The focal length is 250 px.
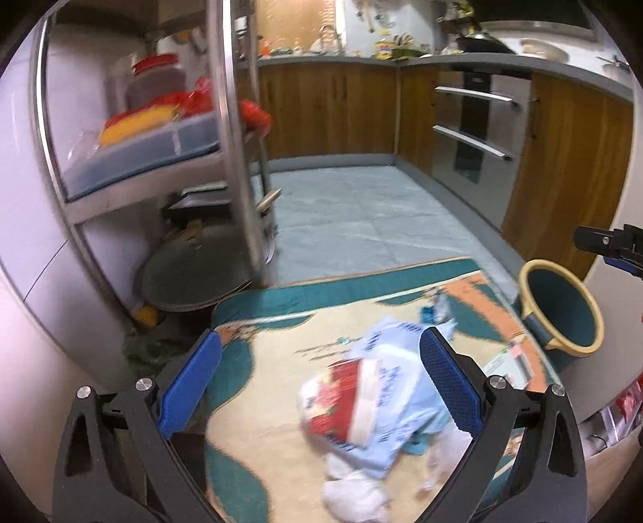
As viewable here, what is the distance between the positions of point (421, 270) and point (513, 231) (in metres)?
0.584

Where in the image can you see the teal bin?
[563,306]

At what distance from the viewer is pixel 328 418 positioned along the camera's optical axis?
0.660ft

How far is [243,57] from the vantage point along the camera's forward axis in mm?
1114

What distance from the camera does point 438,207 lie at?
114.7 cm

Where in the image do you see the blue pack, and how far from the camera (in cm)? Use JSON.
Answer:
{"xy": [398, 386], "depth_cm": 23.2}

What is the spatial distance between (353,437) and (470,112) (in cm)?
114.7

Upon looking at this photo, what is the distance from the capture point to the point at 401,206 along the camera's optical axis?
1149 mm

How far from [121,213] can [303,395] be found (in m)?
0.609

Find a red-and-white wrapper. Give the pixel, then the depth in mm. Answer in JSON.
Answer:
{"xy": [342, 402], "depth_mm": 208}

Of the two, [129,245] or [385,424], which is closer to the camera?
[385,424]

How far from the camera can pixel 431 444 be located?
0.207 meters

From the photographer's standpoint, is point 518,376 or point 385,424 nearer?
point 385,424

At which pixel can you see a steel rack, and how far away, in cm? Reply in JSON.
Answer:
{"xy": [233, 133], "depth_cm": 25.7}

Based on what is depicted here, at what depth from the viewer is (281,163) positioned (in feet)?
5.071

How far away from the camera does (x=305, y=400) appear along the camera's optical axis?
0.738 feet

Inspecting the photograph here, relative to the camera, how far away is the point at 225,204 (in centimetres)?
63.6

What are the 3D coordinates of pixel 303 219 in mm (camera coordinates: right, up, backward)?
(-67, 195, -1068)

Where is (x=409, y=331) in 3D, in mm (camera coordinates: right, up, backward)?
(108, -80, -275)

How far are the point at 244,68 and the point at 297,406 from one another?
162.6cm

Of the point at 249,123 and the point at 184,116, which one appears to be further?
the point at 249,123
